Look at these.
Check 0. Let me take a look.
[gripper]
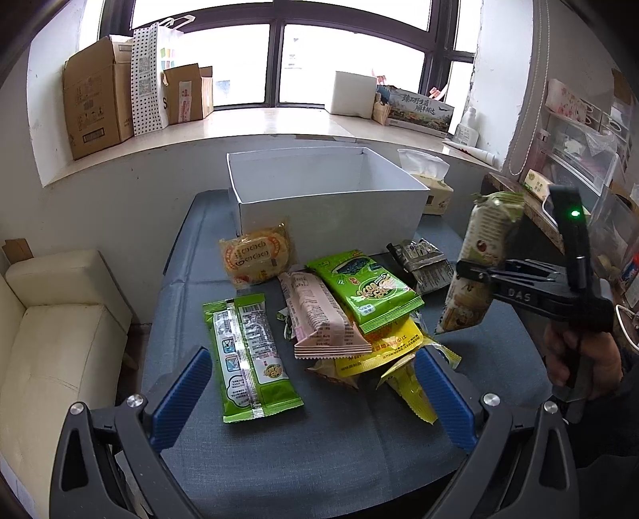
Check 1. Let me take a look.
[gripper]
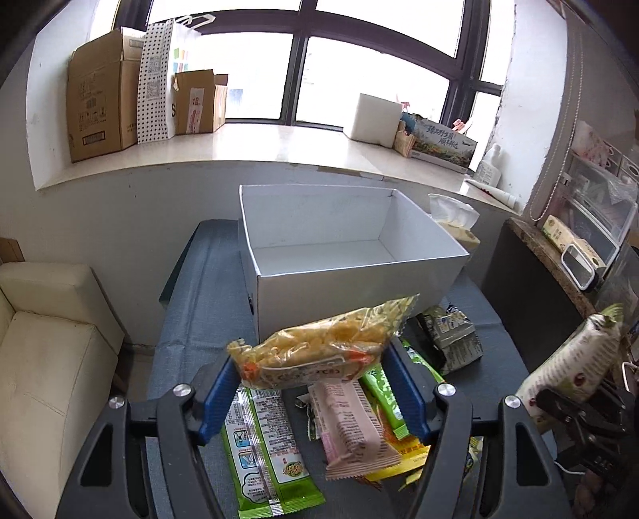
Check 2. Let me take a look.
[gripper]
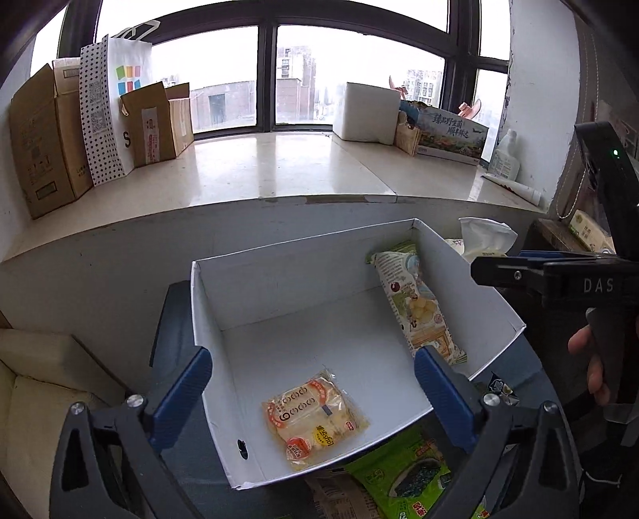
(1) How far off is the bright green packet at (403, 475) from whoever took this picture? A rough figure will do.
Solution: Depth: 15 cm.
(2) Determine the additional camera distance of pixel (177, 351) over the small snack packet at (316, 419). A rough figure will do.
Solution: Roughly 6 cm.
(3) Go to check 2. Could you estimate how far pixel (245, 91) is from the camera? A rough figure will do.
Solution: Its depth is about 61 cm.
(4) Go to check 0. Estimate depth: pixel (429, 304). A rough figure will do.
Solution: Its depth is about 33 cm.
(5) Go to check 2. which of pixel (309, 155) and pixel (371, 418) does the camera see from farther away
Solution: Pixel (309, 155) is further away.
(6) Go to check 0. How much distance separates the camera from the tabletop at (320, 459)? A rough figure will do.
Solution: About 18 cm.
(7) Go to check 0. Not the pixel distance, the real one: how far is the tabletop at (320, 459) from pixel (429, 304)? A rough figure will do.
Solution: Around 26 cm.
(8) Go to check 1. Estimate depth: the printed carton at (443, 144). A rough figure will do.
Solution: Its depth is about 69 cm.
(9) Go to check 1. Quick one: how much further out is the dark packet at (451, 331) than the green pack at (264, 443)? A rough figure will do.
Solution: Depth difference is 11 cm.
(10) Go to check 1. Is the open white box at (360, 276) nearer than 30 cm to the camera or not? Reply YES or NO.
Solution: YES
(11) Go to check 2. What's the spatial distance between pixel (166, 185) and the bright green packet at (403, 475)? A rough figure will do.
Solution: My estimate is 52 cm.
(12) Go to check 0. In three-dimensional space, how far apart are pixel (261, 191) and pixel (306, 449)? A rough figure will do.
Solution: About 43 cm.
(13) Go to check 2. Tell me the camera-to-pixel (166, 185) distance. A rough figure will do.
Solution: I'd estimate 36 cm.
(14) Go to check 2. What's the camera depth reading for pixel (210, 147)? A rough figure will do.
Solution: 55 cm, roughly.
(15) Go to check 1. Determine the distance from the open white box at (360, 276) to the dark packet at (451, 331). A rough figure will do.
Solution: My estimate is 17 cm.
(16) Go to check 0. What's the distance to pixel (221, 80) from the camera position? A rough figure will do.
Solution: It's 71 cm away.
